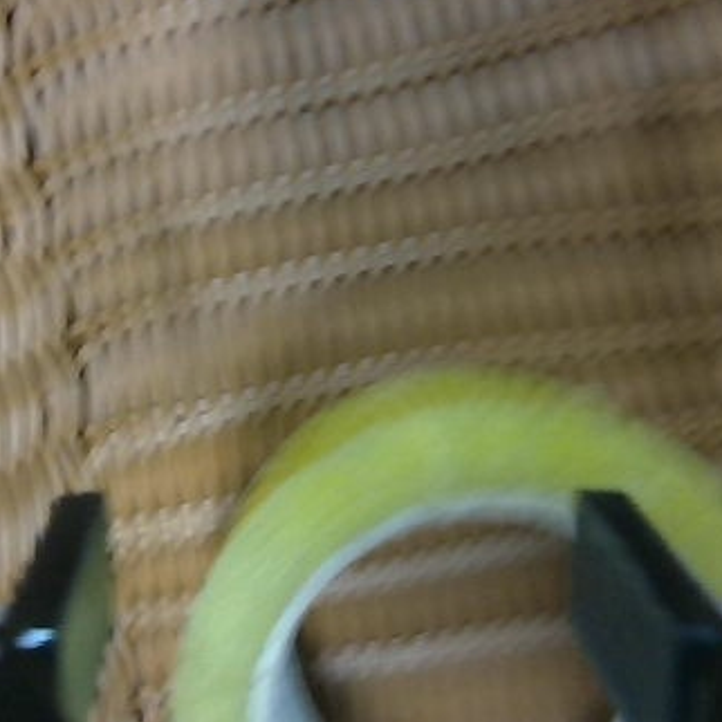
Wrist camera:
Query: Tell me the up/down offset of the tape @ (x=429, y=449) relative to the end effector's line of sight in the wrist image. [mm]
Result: 12 mm up
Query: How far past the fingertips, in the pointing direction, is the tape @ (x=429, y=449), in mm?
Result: 9 mm
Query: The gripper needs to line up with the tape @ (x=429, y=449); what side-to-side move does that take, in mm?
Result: 14 mm to the right
